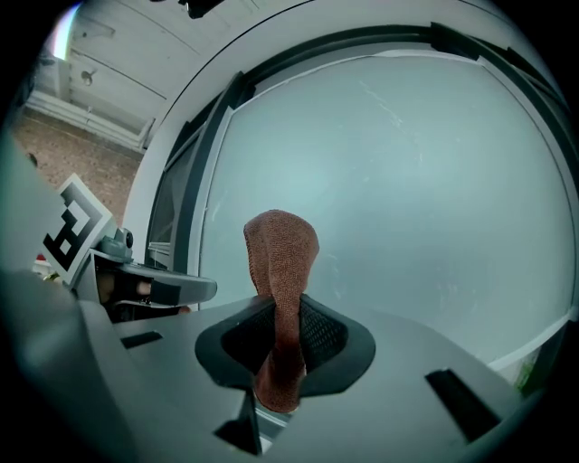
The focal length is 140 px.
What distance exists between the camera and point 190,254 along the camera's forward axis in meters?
0.513

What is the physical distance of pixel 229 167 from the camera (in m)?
0.559

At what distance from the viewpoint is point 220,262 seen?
1.534 feet

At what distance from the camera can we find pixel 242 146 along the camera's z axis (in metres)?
0.548

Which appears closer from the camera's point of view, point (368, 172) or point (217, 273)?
point (368, 172)

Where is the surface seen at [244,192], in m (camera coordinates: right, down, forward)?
(-0.162, -0.130, 0.470)

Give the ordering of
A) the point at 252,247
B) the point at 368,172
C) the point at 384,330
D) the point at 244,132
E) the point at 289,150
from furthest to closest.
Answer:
the point at 244,132, the point at 289,150, the point at 368,172, the point at 384,330, the point at 252,247

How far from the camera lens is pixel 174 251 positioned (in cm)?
45.6

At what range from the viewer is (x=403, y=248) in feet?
0.733

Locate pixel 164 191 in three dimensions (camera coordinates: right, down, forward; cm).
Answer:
(-119.2, -35.3, 100.5)

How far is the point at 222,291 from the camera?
1.436ft

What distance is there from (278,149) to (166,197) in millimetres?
1246

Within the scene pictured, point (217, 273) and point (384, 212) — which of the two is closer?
point (384, 212)

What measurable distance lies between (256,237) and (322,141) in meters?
0.373

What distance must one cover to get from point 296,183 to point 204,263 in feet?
1.639

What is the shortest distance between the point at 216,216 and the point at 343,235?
49.2 centimetres

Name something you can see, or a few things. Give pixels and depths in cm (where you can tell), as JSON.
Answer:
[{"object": "cloth", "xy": [281, 263], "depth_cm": 9.8}, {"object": "glass", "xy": [407, 182]}]

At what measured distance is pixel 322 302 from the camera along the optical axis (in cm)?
27.8
